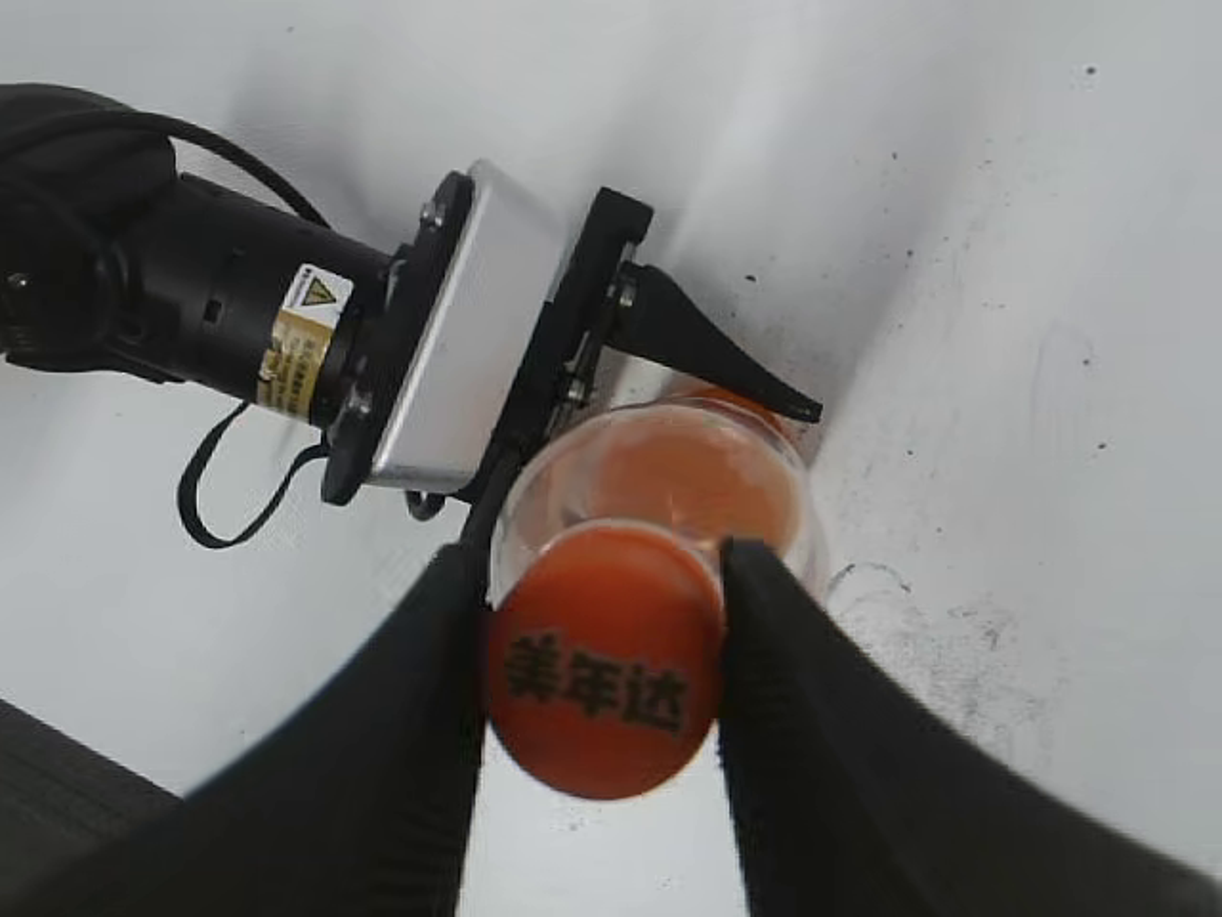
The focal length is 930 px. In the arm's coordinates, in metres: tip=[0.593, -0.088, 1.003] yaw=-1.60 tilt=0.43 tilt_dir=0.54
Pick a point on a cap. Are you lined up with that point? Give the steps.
Cap: pixel (604, 663)
Where the gripper would land: (605, 620)
Error right in the image ~ 0.004 m
Error up in the image ~ 0.000 m
Image right, in the arm's axes = (cos(yaw), sin(yaw)) = (cos(-1.60), sin(-1.60)) = (-0.029, -1.000)
Image up, in the arm's axes = (-sin(yaw), cos(yaw)) = (1.000, -0.029)
Move = error right * image right + error up * image up = 0.004 * (-0.029, -1.000) + 0.000 * (1.000, -0.029) = (0.000, -0.004) m
Goal = tip + move = (0.593, -0.088) + (0.000, -0.004) = (0.593, -0.092) m
Distance to move = sqrt(0.000**2 + (-0.004)**2) = 0.004 m
Lined up (within 0.02 m)? 0.004 < 0.02, so yes
